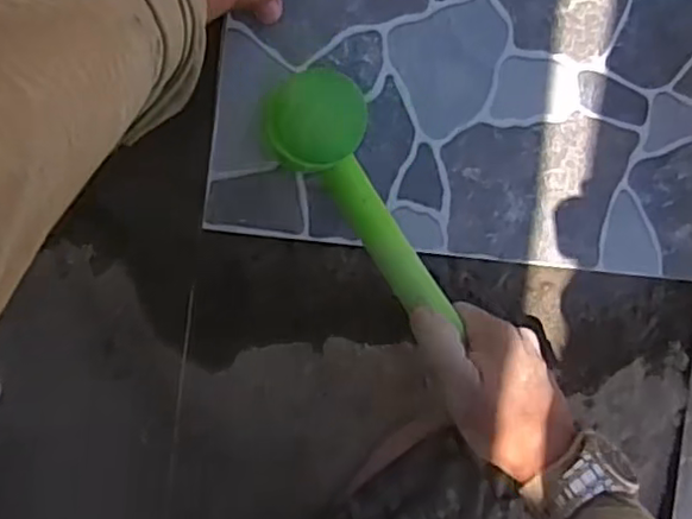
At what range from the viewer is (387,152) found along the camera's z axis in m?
0.553

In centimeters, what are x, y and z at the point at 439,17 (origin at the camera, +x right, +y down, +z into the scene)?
(7.1, -18.5, 54.7)

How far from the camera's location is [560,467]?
459mm

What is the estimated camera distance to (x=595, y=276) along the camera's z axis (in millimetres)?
603

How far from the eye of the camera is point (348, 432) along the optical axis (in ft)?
1.899

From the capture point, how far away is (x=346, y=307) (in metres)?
0.572

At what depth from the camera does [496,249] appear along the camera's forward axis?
0.577m

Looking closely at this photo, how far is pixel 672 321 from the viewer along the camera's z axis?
2.041ft

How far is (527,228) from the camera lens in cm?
58.1

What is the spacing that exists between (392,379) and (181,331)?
0.163 meters

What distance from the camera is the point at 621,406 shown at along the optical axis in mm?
625

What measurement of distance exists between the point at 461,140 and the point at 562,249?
121 millimetres

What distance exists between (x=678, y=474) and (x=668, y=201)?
230mm

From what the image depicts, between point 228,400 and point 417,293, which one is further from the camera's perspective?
point 228,400

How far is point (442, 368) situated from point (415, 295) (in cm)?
5.2

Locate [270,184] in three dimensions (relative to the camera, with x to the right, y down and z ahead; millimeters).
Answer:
(-55, -56, 541)

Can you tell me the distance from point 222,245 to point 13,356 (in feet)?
0.569

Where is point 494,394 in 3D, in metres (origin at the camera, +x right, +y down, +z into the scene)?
(0.094, 0.084, 0.476)

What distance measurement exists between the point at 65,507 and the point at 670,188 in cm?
53.1
